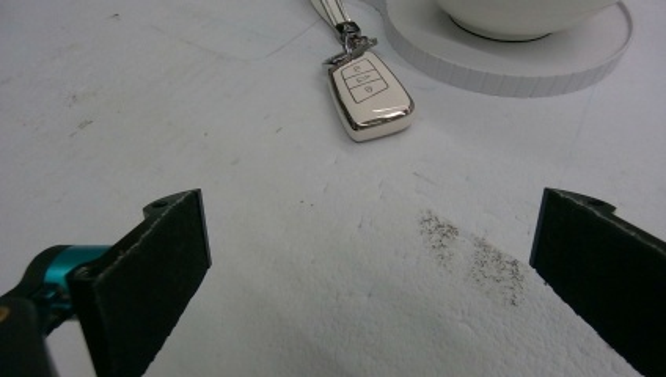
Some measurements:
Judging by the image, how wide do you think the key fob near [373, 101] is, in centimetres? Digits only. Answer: 4
